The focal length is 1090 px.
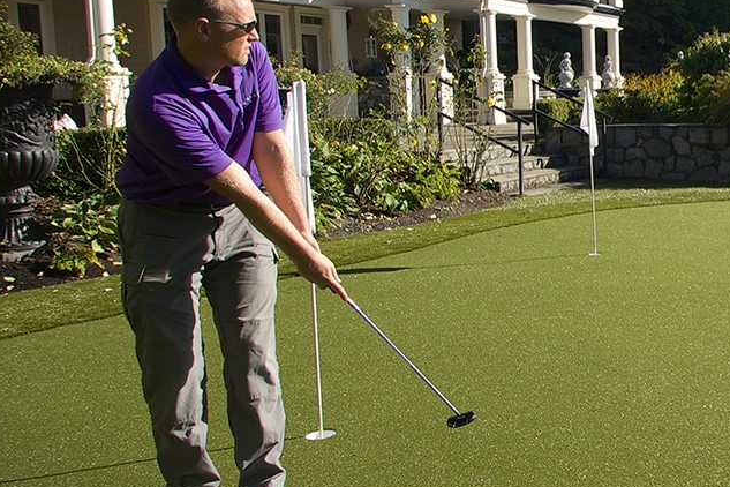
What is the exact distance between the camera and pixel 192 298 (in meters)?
3.53

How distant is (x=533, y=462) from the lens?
392 centimetres

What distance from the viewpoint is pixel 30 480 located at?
13.6 feet

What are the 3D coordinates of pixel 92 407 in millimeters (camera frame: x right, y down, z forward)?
(-1231, 747, 5061)

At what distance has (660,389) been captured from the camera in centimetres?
468

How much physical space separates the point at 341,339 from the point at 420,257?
10.2 feet

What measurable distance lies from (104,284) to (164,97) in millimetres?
5744

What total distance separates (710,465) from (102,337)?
4.04 meters

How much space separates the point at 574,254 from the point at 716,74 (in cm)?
993

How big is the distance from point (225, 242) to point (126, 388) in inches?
81.8

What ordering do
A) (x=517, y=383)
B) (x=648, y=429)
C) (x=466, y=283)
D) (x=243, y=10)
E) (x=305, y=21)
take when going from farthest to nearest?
1. (x=305, y=21)
2. (x=466, y=283)
3. (x=517, y=383)
4. (x=648, y=429)
5. (x=243, y=10)

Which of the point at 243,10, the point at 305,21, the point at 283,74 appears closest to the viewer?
the point at 243,10

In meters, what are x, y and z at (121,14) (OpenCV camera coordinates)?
(-4.34, -4.10, 20.13)

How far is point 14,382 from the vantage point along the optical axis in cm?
564

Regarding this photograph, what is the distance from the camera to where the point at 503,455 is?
4.01m

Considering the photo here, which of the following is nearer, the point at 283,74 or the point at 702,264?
the point at 702,264

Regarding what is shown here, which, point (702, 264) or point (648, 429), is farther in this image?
point (702, 264)

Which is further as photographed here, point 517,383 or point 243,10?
point 517,383

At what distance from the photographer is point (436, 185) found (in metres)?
13.5

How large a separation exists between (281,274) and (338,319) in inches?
78.2

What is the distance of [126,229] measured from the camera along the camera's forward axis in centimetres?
354

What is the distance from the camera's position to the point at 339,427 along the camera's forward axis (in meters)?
4.49

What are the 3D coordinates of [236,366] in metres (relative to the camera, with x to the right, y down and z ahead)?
(-0.41, 0.40, 3.57)
